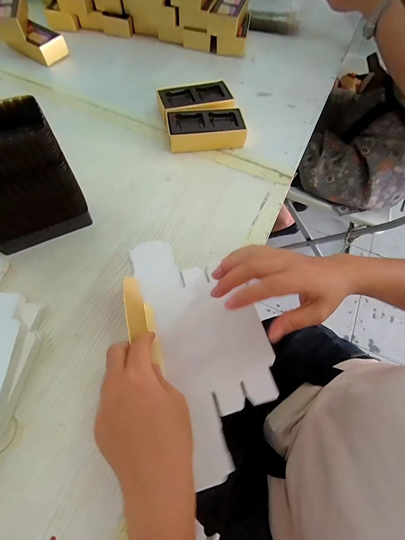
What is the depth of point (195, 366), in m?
0.26
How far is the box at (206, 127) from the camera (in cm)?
40.0
